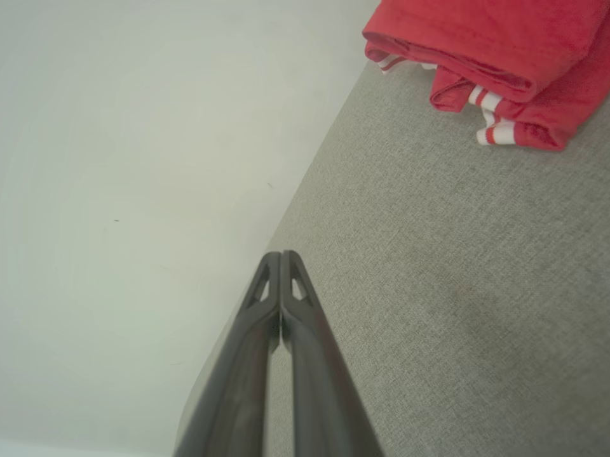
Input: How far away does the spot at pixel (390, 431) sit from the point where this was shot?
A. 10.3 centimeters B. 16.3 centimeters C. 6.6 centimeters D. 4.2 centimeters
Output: B
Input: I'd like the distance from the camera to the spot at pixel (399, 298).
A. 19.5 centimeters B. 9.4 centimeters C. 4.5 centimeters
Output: A
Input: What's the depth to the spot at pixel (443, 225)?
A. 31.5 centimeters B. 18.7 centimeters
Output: B
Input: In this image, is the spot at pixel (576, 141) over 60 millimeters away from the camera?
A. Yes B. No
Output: A
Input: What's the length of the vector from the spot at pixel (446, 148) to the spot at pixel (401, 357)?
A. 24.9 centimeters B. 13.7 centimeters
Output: B
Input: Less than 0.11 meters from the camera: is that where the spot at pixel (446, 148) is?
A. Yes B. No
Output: B
